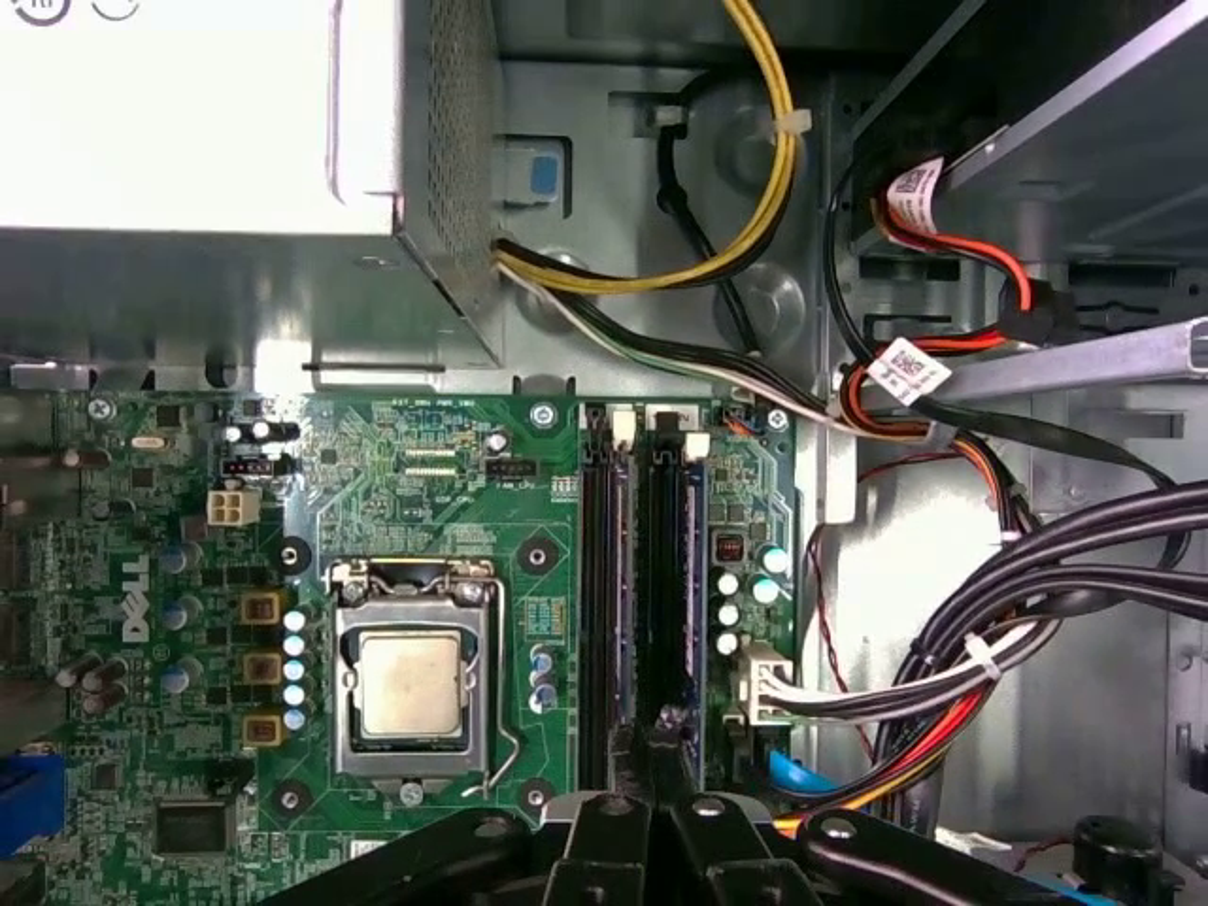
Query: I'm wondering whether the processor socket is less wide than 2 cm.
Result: no
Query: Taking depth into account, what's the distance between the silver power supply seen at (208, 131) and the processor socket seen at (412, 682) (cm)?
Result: 17.4 cm
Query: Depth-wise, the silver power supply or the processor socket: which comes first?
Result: the silver power supply
